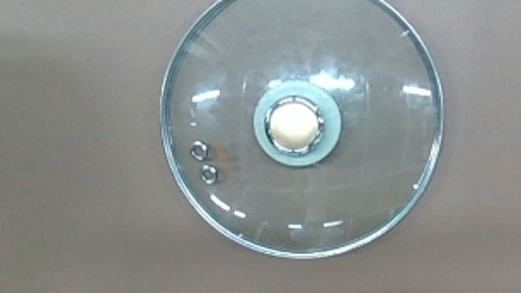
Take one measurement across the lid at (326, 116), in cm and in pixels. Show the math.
Real span ≈ 23.7 cm
Edges: (162, 116), (441, 116)
Span in the image = 441 − 162 = 279 px
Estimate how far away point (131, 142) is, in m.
0.569
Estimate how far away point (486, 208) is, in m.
0.571
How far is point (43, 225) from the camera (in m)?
0.580
